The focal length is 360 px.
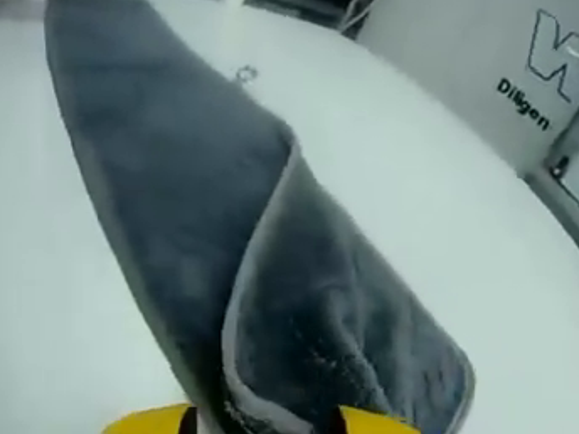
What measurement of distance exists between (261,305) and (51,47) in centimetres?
35.8

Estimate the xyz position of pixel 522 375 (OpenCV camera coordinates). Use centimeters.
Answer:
(20.5, 12.8, 23.7)

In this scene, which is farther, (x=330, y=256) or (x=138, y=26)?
(x=138, y=26)

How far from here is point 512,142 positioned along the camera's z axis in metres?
2.140

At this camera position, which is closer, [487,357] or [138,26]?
[487,357]

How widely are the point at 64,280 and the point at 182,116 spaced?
179 millimetres

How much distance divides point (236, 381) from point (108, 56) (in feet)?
1.154

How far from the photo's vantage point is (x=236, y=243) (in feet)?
0.653

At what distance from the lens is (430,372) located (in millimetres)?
190

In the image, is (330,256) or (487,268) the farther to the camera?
(487,268)

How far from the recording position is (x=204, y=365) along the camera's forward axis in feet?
0.459

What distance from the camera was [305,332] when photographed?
0.540 feet

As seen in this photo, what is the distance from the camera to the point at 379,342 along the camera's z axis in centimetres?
19.1

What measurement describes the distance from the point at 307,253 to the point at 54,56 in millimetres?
320

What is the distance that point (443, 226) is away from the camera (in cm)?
34.5

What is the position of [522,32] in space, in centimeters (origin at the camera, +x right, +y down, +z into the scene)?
(165.7, -131.1, 186.2)

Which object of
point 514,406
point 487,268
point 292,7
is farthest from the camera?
point 292,7

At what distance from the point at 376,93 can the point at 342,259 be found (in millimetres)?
486

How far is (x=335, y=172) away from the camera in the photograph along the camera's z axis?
318 millimetres

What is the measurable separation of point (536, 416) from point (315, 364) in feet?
0.741

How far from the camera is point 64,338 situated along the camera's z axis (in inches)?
4.77

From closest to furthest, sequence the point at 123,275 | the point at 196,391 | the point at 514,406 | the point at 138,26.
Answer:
the point at 196,391, the point at 123,275, the point at 514,406, the point at 138,26

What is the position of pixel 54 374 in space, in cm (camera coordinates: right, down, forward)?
(-9.2, 6.1, 10.9)
